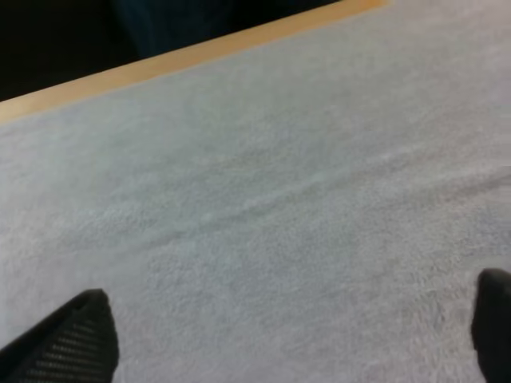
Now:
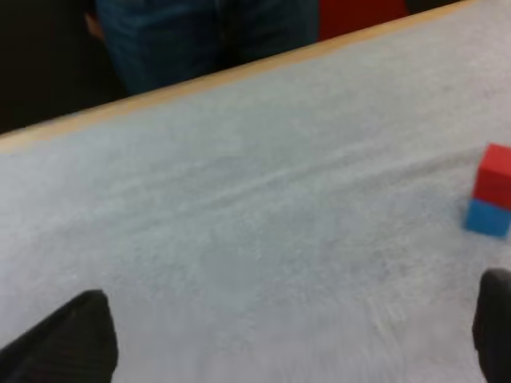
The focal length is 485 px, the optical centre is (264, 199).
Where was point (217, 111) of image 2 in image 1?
[241, 85]
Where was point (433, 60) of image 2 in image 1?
[492, 31]
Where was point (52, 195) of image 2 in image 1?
[55, 188]
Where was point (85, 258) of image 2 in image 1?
[98, 277]
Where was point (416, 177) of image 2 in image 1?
[475, 193]
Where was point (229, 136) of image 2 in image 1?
[256, 121]
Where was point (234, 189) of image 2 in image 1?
[264, 195]
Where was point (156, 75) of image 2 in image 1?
[168, 31]
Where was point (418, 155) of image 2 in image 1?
[477, 163]
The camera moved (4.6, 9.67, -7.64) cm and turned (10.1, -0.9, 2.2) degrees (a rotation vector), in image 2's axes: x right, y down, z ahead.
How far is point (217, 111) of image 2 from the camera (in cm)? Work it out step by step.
In image 1: (241, 85)
Lens distortion: small
Without the rotation = (241, 85) rotated by (-10.1, 0.9, -2.2) degrees = (246, 173)
Disparity in y = 173 - 111 = 62 px
Pixels from centre = 173 - 199 = -26 px
Depth = (focal length * move down - pixels from centre * move ahead) / disparity = (485 * 9.67 - (-26) * (-7.64)) / 62 = (4689.95 - 198.64) / 62 = 4491.31 / 62 = 72.4 cm
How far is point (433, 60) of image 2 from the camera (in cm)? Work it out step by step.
In image 1: (492, 31)
Lens distortion: small
Without the rotation = (492, 31) rotated by (-10.1, 0.9, -2.2) degrees = (486, 113)
Disparity in x = 486 - 433 = 53 px
Pixels from centre = 486 - 264 = 222 px
Depth = (focal length * move right - pixels from centre * move ahead) / disparity = (485 * 4.6 - 222 * (-7.64)) / 53 = (2231 - (-1696.08)) / 53 = 3927.08 / 53 = 74.1 cm
